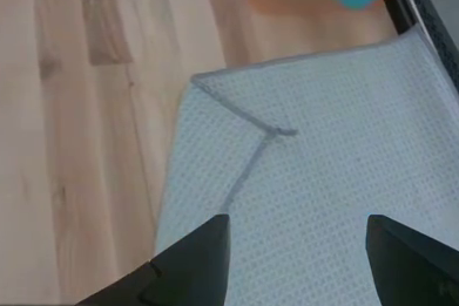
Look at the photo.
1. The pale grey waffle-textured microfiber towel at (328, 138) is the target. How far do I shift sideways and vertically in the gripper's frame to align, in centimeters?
You'd move 5.5 cm to the right and 5.9 cm down.
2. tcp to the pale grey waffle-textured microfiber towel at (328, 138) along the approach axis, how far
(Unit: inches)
Still 11.0 in.
